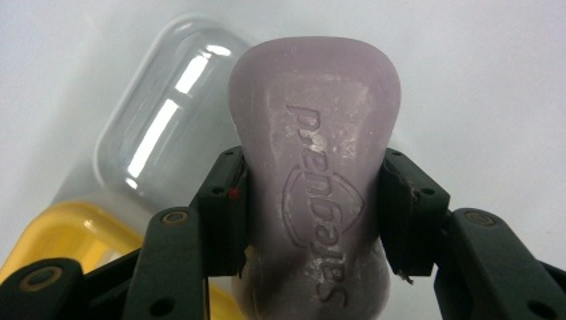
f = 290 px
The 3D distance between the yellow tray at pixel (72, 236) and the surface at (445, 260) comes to 15.2 cm.
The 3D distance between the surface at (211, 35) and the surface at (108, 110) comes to 6.5 cm.
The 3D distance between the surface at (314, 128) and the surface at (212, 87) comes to 8.9 cm.
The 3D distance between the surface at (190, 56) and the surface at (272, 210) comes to 10.3 cm.
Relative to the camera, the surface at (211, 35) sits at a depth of 14.1 cm.
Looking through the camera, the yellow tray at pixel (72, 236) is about 13.4 cm away.
